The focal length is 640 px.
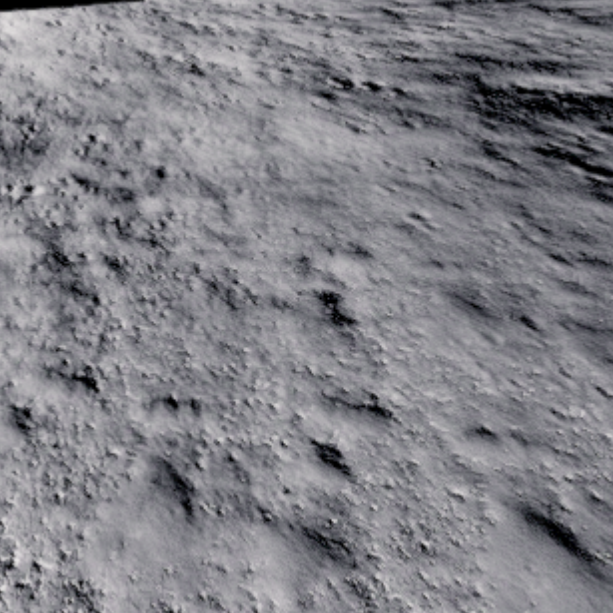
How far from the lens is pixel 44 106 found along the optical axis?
18.4m

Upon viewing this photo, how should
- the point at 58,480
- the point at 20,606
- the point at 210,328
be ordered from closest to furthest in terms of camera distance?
the point at 20,606 < the point at 58,480 < the point at 210,328

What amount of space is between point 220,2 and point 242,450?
30.5m

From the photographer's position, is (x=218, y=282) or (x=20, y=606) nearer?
(x=20, y=606)

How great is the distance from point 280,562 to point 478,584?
6.45ft

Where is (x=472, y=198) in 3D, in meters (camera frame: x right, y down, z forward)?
(3.53, -2.44, 14.61)

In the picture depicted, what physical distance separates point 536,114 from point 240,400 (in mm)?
13907

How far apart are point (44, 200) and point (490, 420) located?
10.1 metres

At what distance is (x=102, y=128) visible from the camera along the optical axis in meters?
17.3

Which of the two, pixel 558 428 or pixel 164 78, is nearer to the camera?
pixel 558 428

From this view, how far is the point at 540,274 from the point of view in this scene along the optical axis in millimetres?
12206

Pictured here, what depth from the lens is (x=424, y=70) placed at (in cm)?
2256

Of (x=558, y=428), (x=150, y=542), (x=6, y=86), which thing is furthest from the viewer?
(x=6, y=86)

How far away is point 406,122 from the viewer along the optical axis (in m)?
18.4

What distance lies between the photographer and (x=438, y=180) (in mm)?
15355

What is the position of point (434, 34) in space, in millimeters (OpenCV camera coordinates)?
(5369, -11490, 26722)

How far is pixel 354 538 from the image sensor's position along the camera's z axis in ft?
25.2

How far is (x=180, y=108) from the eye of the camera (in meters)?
18.9

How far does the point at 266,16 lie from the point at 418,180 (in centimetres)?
1903

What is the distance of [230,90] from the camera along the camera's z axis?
67.2ft

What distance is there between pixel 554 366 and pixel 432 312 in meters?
1.89

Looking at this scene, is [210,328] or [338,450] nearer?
[338,450]

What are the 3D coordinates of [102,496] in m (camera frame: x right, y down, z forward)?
(-2.44, 2.21, 7.78)
